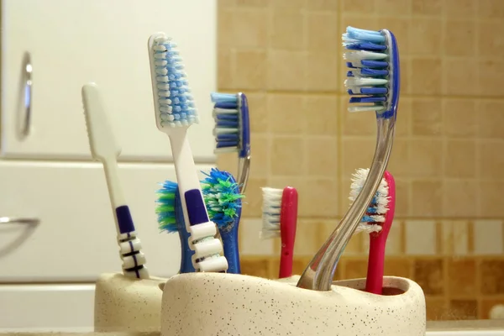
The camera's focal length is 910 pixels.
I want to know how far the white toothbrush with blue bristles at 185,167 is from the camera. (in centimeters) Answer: 35cm
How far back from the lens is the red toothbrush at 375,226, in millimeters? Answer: 372mm
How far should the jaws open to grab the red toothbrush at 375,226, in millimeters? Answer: 13mm
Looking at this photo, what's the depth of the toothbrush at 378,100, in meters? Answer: 0.34m
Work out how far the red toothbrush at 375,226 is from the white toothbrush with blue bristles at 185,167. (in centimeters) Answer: 8cm
